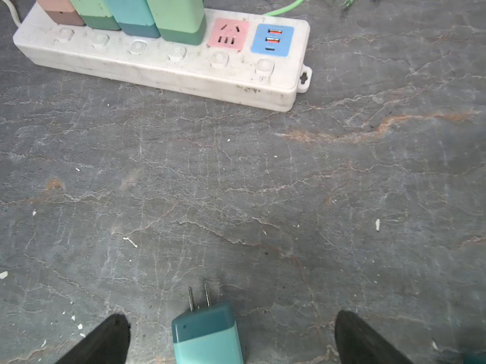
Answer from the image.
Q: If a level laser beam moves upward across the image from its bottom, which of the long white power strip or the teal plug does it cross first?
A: the teal plug
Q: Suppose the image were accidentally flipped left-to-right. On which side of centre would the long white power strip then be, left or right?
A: right
